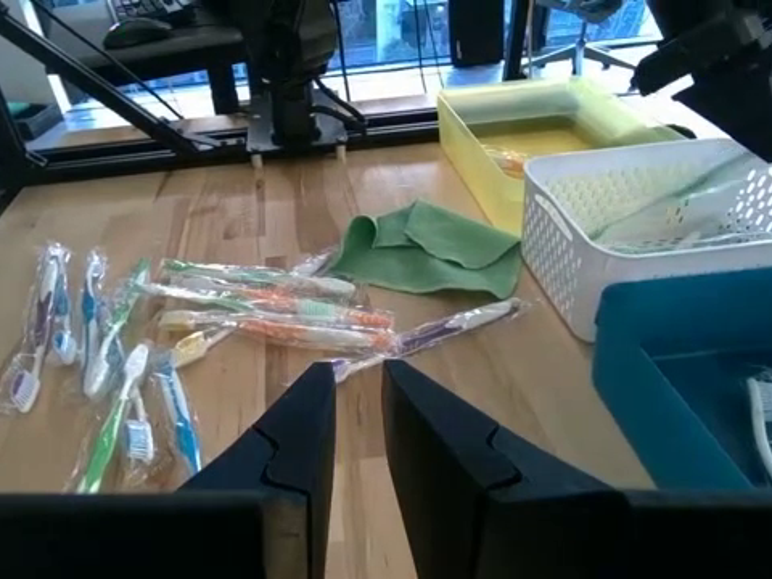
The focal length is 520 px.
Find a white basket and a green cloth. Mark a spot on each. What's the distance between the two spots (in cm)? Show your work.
White basket: pixel (589, 187), depth ≈ 44.1 cm
Green cloth: pixel (422, 250), depth ≈ 47.4 cm
Offset in the image plane ≈ 14.5 cm
Depth offset = 47.4 - 44.1 = 3.3 cm
Total distance = sqrt(offset in the image plane^2 + depth offset^2) = sqrt(14.5^2 + 3.3^2) = 14.9 cm
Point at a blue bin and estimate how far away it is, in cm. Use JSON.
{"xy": [693, 328], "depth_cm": 34.7}
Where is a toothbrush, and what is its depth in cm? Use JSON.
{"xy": [103, 451], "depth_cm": 32.7}
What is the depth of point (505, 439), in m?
0.07
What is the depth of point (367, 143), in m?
0.67
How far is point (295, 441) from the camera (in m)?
0.07
